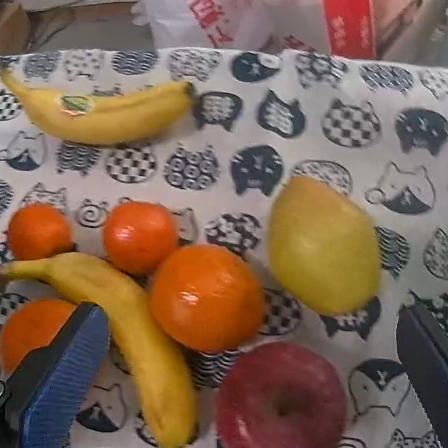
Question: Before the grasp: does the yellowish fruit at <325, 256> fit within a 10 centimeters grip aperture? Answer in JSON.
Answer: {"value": true}

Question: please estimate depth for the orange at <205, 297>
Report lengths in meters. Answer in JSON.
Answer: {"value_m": 0.205}

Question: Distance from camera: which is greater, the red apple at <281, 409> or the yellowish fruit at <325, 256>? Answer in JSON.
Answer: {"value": "yellowish fruit"}

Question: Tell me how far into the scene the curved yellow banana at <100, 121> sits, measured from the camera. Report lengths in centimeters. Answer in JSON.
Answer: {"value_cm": 27.0}

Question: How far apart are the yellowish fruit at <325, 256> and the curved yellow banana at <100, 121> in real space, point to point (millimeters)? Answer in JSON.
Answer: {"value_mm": 182}

